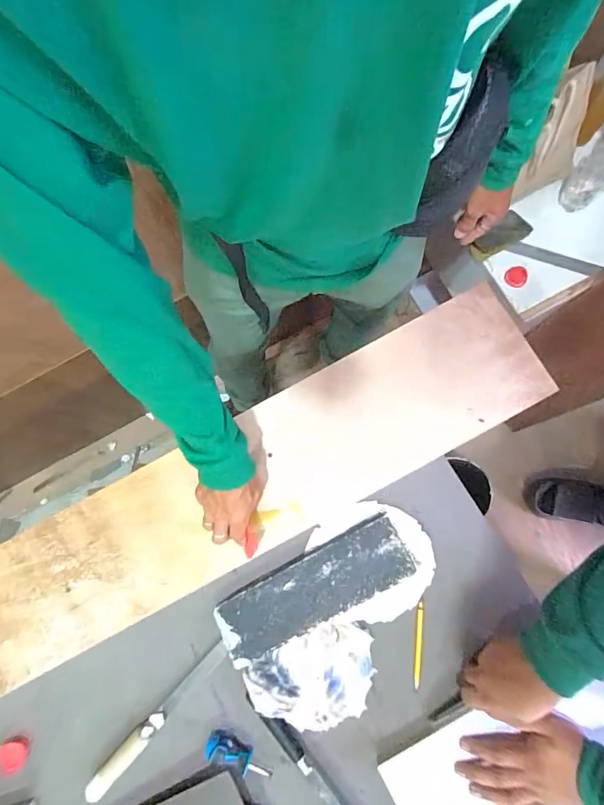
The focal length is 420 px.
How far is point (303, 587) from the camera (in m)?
0.60
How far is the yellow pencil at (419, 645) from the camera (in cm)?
61.6
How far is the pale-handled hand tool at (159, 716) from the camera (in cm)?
61.5
